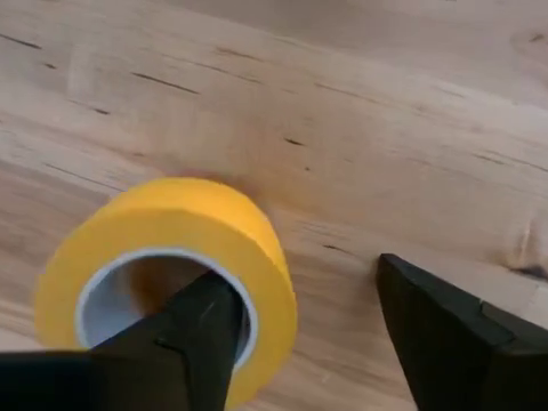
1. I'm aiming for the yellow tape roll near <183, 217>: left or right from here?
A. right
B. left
B
